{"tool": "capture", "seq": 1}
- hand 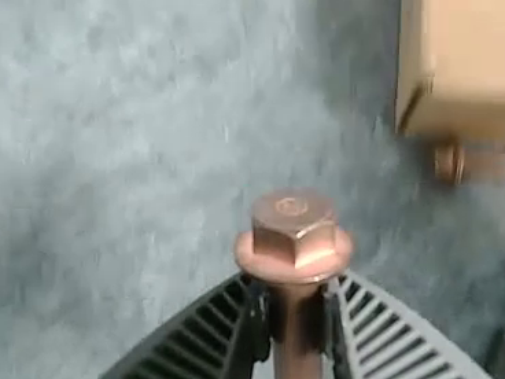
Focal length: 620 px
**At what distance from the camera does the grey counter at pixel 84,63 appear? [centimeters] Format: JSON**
{"value_cm": 26.1}

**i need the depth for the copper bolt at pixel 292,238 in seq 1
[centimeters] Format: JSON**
{"value_cm": 11.3}

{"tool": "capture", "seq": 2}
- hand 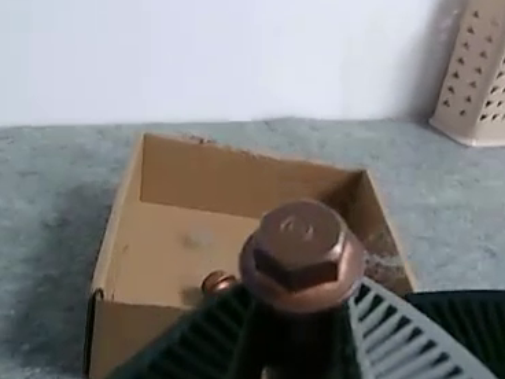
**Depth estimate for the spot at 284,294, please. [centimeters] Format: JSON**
{"value_cm": 10.4}

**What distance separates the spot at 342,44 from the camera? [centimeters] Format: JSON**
{"value_cm": 58.5}

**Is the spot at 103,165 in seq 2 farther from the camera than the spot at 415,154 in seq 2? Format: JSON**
{"value": false}

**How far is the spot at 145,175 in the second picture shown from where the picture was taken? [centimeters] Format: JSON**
{"value_cm": 39.9}

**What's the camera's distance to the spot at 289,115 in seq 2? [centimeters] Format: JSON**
{"value_cm": 59.8}

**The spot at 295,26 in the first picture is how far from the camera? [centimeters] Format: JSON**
{"value_cm": 25.8}

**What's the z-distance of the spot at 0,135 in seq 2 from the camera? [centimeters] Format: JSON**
{"value_cm": 45.7}

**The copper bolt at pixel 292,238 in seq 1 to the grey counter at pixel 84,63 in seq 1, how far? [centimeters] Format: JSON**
{"value_cm": 17.7}

